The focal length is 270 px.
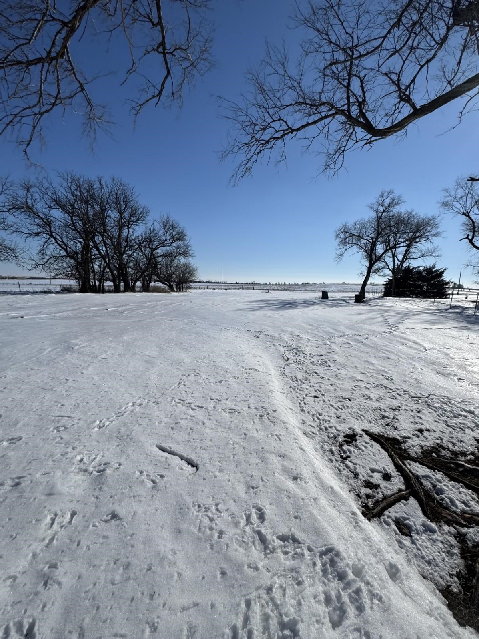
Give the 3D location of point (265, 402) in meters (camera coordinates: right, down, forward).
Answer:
(0.32, 1.03, 3.26)

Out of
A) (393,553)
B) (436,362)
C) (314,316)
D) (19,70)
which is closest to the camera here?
(393,553)

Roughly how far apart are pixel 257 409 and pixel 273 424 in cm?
31

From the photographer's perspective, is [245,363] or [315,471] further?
[245,363]

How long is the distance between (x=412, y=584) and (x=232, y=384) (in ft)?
8.35

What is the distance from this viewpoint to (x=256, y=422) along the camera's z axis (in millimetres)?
2860

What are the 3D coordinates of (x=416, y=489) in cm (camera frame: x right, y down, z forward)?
(152, 146, 221)

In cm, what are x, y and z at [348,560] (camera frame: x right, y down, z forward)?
(67, 147, 157)

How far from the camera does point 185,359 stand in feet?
15.0

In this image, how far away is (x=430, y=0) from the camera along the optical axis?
8.44 ft

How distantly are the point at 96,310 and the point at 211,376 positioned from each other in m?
7.29

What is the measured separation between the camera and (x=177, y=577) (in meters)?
1.44

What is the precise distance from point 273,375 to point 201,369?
1113 mm

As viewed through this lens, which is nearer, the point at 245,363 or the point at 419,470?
the point at 419,470

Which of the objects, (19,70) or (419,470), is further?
(19,70)

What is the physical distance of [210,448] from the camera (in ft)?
8.05

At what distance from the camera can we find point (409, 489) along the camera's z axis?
2.21 m

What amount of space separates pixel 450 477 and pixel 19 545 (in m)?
3.26

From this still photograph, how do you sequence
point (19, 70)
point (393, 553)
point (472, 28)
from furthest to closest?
point (19, 70), point (472, 28), point (393, 553)

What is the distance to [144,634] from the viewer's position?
3.95ft

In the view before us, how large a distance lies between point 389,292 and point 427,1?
31720 millimetres

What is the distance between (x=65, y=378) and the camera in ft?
11.9

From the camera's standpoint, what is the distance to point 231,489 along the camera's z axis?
203 cm
